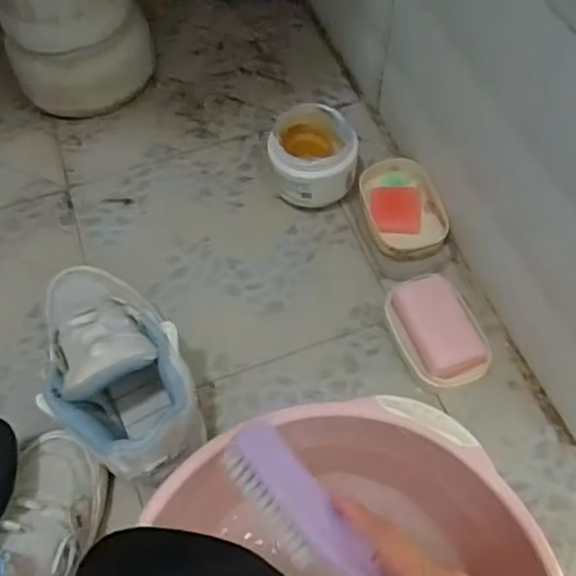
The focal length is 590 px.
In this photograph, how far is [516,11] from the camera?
44.1 cm

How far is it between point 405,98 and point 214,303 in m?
0.32

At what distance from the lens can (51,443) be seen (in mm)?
538

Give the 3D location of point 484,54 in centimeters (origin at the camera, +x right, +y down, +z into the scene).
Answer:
(16.6, -19.6, 49.5)

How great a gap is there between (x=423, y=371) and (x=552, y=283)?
0.15 m

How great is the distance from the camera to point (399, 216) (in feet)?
2.30

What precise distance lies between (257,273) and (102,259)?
0.18 metres

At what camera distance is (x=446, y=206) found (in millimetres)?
655

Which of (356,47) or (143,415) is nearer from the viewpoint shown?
(143,415)

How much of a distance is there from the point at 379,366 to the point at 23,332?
38.3 cm

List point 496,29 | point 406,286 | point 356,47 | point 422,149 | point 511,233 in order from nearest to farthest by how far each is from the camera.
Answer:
point 496,29 < point 511,233 < point 406,286 < point 422,149 < point 356,47

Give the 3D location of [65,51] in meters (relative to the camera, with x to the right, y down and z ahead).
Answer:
(-0.261, -0.277, 0.688)

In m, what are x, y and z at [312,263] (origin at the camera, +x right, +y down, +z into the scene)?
(0.028, -0.028, 0.670)

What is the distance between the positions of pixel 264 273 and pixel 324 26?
41.4 cm

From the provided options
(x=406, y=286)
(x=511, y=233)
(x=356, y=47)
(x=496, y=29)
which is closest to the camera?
(x=496, y=29)

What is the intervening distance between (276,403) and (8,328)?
1.000ft

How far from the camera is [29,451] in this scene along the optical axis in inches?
20.78

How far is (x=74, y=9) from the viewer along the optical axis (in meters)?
0.67

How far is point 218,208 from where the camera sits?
2.328ft

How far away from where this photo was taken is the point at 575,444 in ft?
1.84

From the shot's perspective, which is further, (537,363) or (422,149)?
(422,149)

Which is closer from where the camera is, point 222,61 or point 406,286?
point 406,286

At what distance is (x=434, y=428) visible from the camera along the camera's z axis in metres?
0.44
